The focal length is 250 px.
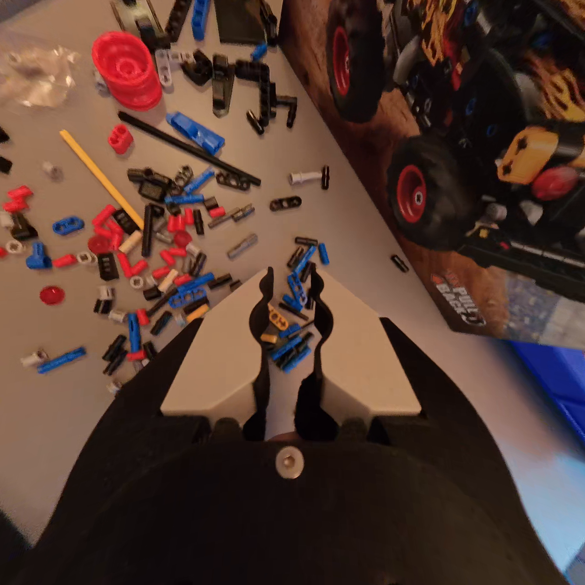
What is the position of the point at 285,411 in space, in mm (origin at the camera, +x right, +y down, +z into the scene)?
(-5, 84, 172)

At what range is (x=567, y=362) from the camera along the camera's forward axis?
0.159m

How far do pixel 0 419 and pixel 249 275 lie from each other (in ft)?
0.530

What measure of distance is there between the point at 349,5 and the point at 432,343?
218mm

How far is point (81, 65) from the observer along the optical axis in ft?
0.496

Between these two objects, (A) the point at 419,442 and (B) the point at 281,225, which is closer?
(A) the point at 419,442

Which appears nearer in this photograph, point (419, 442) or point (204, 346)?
point (419, 442)

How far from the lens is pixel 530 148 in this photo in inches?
3.83

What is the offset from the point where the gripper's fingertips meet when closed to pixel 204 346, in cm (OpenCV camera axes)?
(-2.9, 3.3, -7.2)

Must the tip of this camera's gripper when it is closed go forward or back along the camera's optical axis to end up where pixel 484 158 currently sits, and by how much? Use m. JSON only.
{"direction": "back", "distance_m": 0.040}

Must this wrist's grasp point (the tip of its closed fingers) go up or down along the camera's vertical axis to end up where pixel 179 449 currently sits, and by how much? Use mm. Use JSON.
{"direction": "down", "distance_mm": 50}

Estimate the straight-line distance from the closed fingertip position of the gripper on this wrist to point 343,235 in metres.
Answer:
0.058

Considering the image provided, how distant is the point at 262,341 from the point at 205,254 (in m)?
0.070

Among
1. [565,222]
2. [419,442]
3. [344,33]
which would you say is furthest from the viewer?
[344,33]

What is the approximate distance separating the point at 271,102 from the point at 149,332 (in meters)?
0.176

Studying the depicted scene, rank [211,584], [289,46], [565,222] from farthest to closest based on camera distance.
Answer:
[289,46]
[565,222]
[211,584]

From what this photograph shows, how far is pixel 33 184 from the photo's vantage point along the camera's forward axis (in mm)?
146

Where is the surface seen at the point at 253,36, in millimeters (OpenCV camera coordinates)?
(-28, -181, 174)

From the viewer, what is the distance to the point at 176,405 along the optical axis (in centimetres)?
6.3

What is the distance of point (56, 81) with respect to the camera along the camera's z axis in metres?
0.148

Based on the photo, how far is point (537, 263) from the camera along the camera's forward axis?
0.119m

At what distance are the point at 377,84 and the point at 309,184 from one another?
0.221 ft

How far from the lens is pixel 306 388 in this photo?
0.175 meters

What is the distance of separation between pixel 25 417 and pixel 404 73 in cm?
27.5

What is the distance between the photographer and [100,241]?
0.150 m

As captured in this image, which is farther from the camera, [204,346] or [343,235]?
[343,235]

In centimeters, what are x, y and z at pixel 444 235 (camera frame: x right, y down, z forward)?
(9.5, -3.6, 15.4)
